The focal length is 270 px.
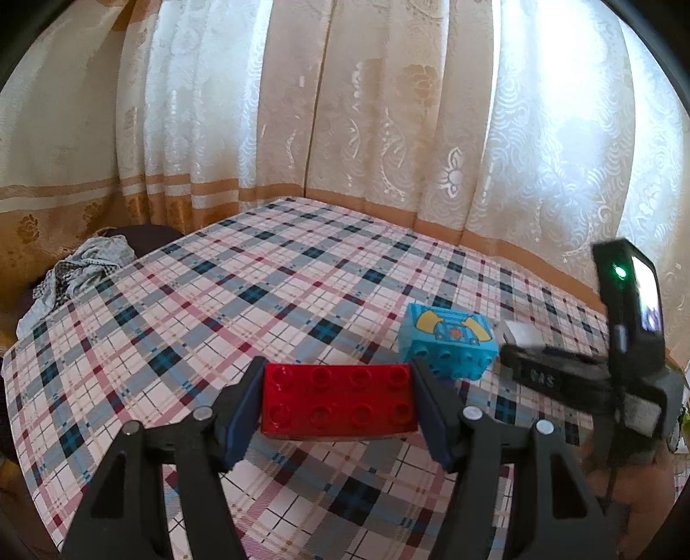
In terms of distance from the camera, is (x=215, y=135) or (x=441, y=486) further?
(x=215, y=135)

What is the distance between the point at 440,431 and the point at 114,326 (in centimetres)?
26.6

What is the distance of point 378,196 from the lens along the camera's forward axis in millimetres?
444

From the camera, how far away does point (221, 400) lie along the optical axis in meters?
0.08

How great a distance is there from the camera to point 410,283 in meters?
0.30

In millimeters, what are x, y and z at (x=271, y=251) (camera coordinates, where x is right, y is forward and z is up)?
(-83, 320, 54)

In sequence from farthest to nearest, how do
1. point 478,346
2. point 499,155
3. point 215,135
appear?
1. point 215,135
2. point 499,155
3. point 478,346

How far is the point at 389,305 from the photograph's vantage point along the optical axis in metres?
0.26

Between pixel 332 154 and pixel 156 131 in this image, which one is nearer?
pixel 332 154

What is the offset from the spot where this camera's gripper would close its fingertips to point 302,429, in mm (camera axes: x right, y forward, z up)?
(-13, -41, -16)

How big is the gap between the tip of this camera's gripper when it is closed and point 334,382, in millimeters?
30

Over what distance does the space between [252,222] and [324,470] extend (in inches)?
14.46

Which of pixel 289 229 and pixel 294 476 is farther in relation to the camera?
pixel 289 229

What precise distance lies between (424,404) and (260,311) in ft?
0.58

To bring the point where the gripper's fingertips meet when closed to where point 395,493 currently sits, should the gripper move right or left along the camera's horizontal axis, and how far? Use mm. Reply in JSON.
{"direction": "right", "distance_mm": 33}

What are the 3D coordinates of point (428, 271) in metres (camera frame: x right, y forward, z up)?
(0.118, 0.328, 0.031)

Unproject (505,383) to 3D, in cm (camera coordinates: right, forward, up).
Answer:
(14.7, 18.8, -7.8)

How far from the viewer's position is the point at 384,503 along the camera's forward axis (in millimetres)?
112

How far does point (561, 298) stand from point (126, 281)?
0.63 m

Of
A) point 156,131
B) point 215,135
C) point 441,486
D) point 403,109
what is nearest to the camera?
point 441,486

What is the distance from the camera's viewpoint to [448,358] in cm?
15.3

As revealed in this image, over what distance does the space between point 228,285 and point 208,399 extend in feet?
0.43

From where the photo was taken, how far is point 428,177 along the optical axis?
38.1cm

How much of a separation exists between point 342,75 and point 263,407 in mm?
488

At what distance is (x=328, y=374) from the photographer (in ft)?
0.34

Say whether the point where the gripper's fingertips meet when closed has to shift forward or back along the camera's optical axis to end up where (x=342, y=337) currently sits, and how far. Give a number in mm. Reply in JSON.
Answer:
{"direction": "forward", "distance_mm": 88}

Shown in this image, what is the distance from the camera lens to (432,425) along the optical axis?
0.08 metres
